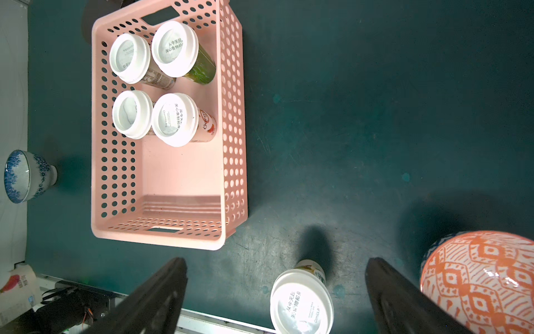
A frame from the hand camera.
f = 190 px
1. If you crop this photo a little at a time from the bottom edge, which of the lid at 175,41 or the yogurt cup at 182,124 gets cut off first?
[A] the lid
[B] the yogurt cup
B
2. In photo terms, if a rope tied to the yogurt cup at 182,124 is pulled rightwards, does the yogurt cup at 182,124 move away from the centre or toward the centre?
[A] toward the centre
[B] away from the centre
A
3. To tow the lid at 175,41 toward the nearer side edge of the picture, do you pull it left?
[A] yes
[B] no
A
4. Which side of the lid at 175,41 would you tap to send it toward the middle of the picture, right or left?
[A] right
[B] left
B
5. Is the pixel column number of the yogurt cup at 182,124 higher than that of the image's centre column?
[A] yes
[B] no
B
